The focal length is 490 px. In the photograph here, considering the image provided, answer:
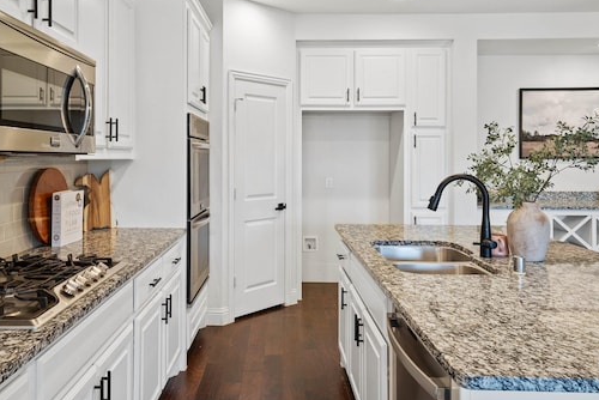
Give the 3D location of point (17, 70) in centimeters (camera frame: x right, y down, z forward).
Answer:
(-84, -39, 139)

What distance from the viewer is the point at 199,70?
3342 millimetres

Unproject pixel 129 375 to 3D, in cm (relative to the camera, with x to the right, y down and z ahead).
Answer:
(-67, 70, 192)

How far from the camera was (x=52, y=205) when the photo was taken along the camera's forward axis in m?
2.28

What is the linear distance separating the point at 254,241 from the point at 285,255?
0.43 metres

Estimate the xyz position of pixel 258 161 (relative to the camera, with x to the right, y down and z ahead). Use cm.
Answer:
(-35, -33, 409)

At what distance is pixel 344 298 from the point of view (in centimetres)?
285

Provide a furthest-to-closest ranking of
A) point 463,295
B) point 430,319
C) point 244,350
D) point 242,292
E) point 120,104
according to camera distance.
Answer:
point 242,292, point 244,350, point 120,104, point 463,295, point 430,319

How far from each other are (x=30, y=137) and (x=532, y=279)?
1.75 meters

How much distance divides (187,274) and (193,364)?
1.97 feet

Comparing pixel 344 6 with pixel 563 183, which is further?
pixel 563 183

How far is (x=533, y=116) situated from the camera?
17.2 feet

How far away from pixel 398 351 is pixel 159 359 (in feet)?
4.65

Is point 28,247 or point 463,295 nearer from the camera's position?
point 463,295

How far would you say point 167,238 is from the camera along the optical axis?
8.54ft

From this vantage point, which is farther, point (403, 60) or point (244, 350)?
point (403, 60)

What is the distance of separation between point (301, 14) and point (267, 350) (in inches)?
116

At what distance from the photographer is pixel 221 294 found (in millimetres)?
3858

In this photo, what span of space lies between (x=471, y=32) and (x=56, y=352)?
14.5 ft

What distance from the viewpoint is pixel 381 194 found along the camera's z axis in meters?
5.14

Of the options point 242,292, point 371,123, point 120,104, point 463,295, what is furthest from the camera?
point 371,123

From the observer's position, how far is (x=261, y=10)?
13.4 feet

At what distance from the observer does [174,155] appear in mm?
2961
